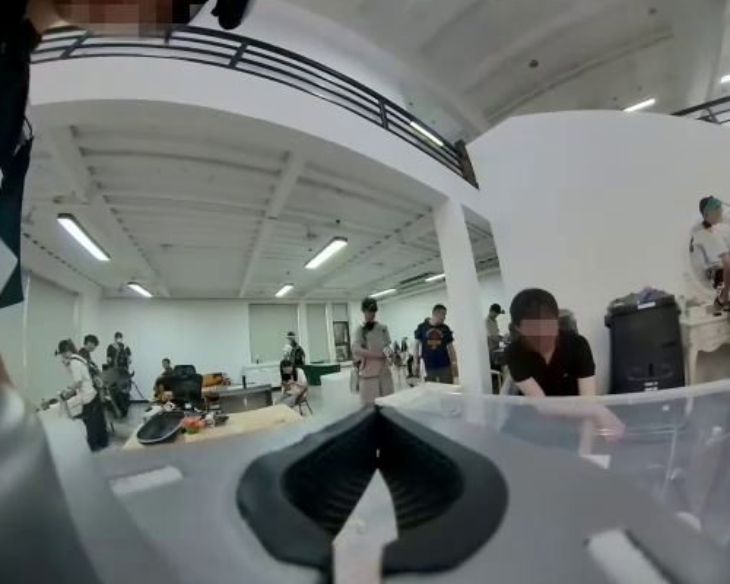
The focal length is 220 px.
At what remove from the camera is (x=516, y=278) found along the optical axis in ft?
7.53

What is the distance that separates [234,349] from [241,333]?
1.458 feet

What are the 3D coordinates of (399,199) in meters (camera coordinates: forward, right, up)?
(2.491, 0.399, 1.102)

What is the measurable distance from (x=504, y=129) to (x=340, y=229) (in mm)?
2747

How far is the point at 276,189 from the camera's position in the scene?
1.94 m

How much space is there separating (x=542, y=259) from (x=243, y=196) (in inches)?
130.30

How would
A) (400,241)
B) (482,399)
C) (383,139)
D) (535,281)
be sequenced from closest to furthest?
1. (482,399)
2. (383,139)
3. (535,281)
4. (400,241)

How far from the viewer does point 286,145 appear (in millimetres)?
1370

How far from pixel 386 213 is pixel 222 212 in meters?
2.00

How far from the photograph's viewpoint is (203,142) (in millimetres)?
1315

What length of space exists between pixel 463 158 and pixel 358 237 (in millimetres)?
2074

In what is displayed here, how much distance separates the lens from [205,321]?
4815mm

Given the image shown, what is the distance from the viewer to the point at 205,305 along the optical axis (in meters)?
4.89

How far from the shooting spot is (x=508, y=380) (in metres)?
1.12

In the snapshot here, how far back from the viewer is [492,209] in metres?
2.54

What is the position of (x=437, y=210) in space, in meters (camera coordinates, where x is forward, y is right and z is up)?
(2.202, 0.760, 0.866)

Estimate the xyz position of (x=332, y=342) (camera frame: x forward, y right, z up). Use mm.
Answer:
(5726, -875, -1331)

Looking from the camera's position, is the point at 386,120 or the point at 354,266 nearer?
the point at 386,120

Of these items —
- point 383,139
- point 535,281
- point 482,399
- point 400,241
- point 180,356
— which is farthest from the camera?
point 180,356

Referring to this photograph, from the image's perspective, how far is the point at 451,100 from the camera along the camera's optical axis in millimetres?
3292

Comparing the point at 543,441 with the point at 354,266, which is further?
the point at 354,266

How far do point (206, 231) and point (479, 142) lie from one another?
3.99 m
